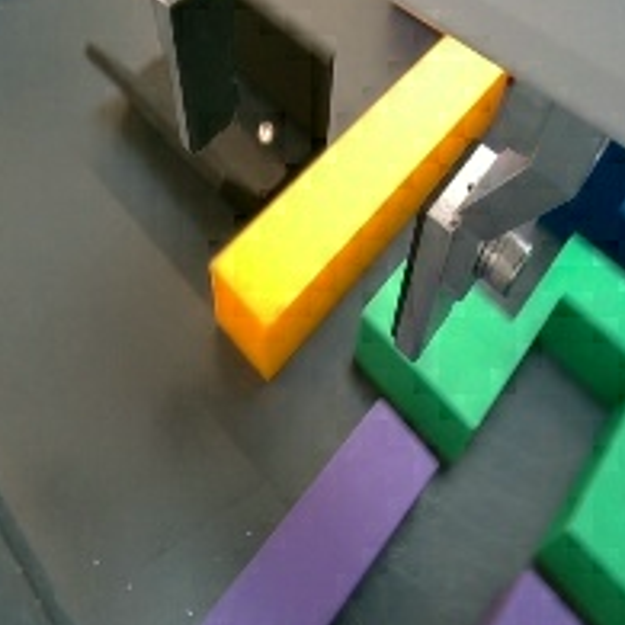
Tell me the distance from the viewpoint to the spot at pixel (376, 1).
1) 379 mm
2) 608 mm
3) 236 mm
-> 1
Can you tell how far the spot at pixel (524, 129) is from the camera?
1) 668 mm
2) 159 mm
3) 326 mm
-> 3
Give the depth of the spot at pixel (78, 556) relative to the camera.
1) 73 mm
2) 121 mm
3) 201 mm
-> 3
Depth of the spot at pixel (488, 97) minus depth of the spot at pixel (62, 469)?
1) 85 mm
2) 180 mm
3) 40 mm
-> 1
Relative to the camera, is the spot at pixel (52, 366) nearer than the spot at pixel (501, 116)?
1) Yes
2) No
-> 1
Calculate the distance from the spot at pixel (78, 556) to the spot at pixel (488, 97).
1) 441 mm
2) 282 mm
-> 2
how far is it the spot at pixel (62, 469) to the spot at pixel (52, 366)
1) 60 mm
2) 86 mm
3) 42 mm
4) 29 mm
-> 3
